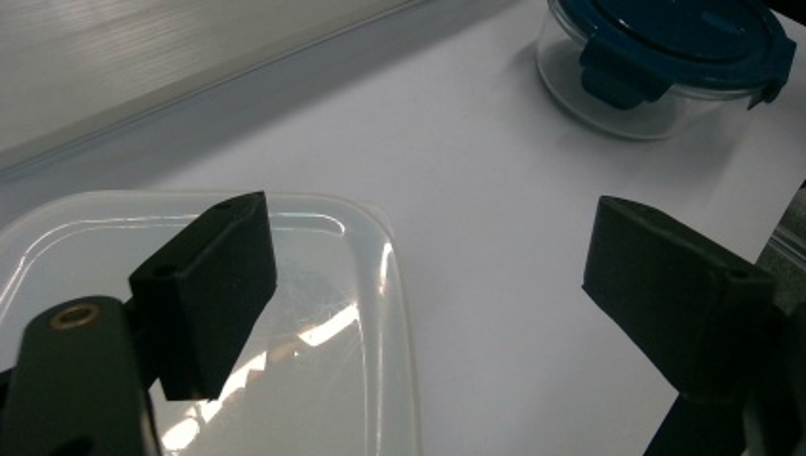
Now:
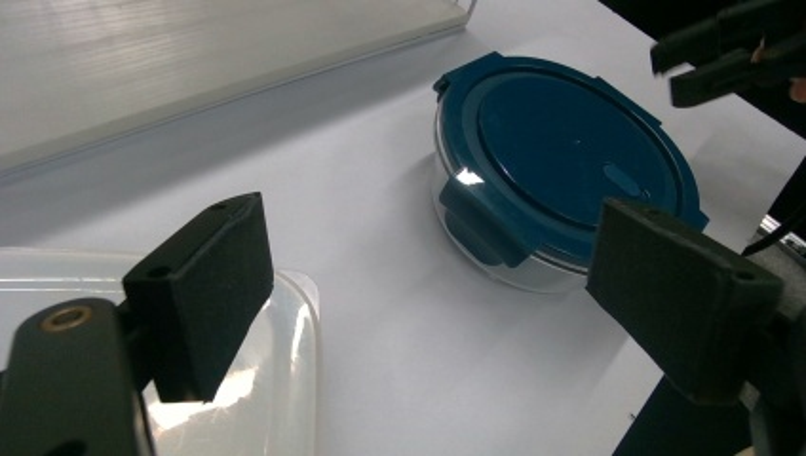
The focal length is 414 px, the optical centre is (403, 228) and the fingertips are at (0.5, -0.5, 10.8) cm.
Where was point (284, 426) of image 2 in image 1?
[378, 340]
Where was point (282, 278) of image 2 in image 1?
[360, 209]
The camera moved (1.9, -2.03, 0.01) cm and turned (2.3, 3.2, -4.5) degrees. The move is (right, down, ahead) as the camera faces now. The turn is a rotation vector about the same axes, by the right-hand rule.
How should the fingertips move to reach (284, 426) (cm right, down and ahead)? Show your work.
Same point in image 1: (378, 340)
Lens distortion: small
Without the rotation = (378, 340) rotated by (-2.3, -3.2, 4.5) degrees = (345, 355)
Shift in y = 355 - 426 = -71 px
Pixels from centre = 355 - 228 = 127 px
Depth = (focal length × move down - pixels from centre × move ahead) / shift = (414 × (-2.03) - 127 × 0.01) / (-71) = (-840.42 - 1.27) / (-71) = -841.69 / (-71) = 11.9 cm
Right of the camera = (x - centre x) × depth / focal length = (284 - 403) × 11.9 / 414 = -3.4 cm
Down from the camera = (y - centre y) × depth / focal length = (426 - 228) × 11.9 / 414 = 5.7 cm
From the fingertips = (right, down, depth) - fingertips = (-3.4, 5.7, 11.9) - (0.5, -0.5, 10.8) = (-3.9, 6.2, 1.1) cm
Between the fingers? no
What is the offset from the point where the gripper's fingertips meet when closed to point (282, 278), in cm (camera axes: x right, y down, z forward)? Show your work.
Same point in image 1: (360, 209)
Lens distortion: small
Without the rotation = (360, 209) rotated by (-2.3, -3.2, 4.5) degrees = (338, 221)
Shift in y = 221 - 278 = -57 px
Pixels from centre = 221 - 228 = -7 px
Depth = (focal length × move down - pixels from centre × move ahead) / shift = (414 × (-2.03) - (-7) × 0.01) / (-57) = (-840.42 - (-0.07)) / (-57) = -840.35 / (-57) = 14.7 cm
Right of the camera = (x - centre x) × depth / focal length = (282 - 403) × 14.7 / 414 = -4.3 cm
Down from the camera = (y - centre y) × depth / focal length = (278 - 228) × 14.7 / 414 = 1.8 cm
From the fingertips = (right, down, depth) - fingertips = (-4.3, 1.8, 14.7) - (0.5, -0.5, 10.8) = (-4.8, 2.3, 3.9) cm
Between the fingers? no
